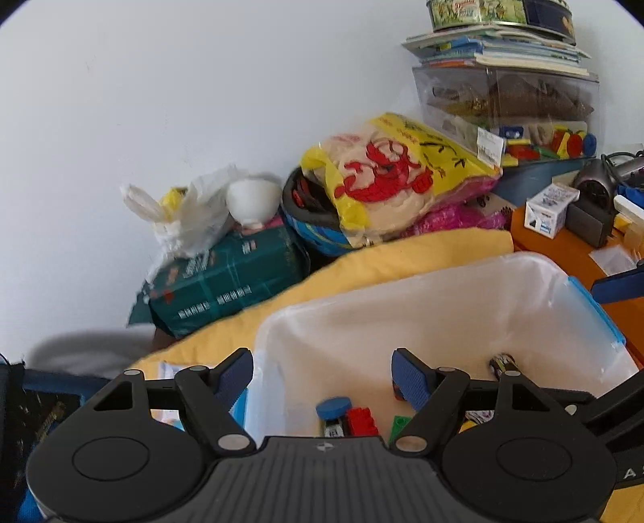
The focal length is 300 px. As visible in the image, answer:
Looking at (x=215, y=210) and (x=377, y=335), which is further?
(x=215, y=210)

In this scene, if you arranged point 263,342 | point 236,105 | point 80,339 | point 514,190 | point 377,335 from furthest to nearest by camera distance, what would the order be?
point 80,339, point 236,105, point 514,190, point 377,335, point 263,342

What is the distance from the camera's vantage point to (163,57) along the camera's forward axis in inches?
13.64

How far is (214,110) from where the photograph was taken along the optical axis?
0.436 metres

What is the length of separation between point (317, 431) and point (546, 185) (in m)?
0.482

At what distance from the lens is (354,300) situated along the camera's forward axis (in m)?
0.237

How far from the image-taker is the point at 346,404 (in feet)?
0.936

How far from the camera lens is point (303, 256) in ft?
1.502

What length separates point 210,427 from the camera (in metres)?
0.064

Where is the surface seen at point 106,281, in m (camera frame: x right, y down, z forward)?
(-0.492, -0.013, 0.559)

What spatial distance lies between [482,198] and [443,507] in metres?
0.474

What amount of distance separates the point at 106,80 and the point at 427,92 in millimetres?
587

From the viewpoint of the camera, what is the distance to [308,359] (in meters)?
0.263

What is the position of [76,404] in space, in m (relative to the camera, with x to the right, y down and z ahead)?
(-0.594, 0.285, 0.505)

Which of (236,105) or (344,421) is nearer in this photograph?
(344,421)

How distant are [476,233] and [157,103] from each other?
549 millimetres

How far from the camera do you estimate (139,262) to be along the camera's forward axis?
0.562 metres

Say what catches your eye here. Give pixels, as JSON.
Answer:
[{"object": "blue latch", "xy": [597, 308]}]
